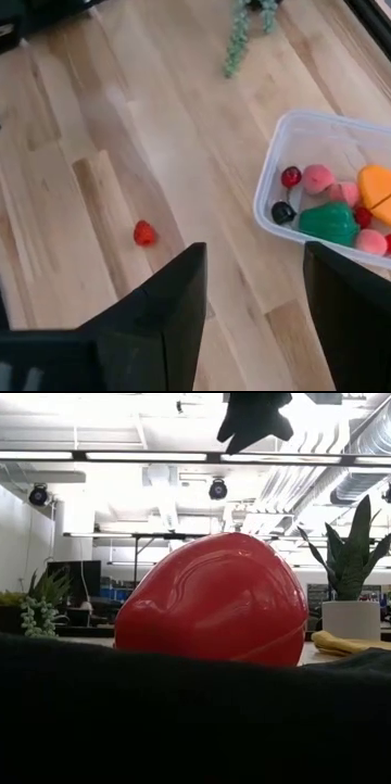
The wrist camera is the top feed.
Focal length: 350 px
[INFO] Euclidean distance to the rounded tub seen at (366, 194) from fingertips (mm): 280
